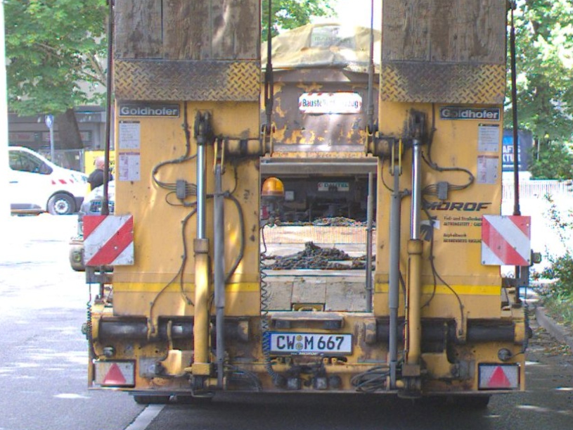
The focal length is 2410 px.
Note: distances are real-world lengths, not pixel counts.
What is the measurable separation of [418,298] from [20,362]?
679 centimetres

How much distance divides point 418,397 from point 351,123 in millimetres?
11335

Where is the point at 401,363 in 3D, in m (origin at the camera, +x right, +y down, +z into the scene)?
(0.65, 0.83, 13.62)

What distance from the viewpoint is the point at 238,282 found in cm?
1331

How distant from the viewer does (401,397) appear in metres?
13.5

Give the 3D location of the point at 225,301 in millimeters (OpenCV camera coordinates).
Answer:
(-341, 477, 13411)

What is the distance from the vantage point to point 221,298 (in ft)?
43.3

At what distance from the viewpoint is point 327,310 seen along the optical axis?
13.9 m

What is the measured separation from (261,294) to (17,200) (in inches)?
1918

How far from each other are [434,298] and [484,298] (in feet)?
0.91

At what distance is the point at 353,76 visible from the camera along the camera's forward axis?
24.5m

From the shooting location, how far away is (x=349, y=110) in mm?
24487

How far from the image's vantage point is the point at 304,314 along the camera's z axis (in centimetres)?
1374

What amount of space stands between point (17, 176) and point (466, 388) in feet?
161

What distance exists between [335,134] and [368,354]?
11.0 m

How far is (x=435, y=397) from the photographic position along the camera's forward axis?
13265 mm

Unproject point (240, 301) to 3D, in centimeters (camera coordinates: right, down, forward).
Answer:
(-25, 47, 1334)

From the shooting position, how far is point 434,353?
524 inches
